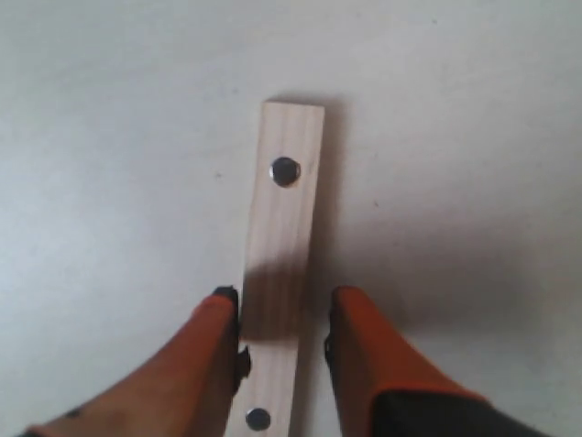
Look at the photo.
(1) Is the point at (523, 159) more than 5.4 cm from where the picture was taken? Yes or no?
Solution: yes
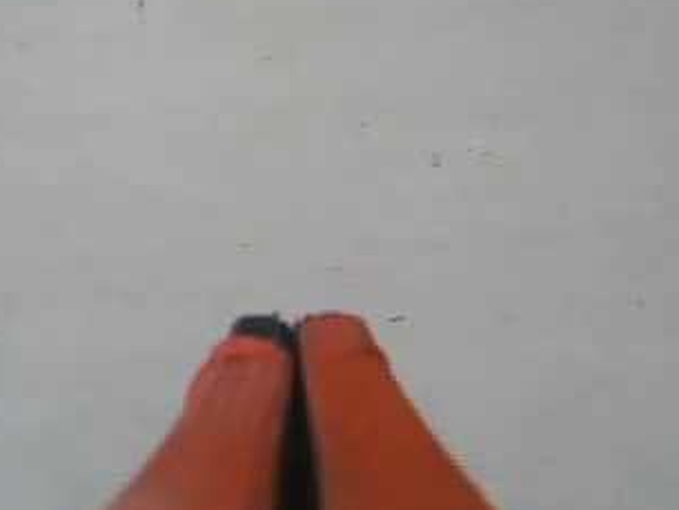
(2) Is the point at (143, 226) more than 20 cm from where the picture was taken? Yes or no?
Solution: yes
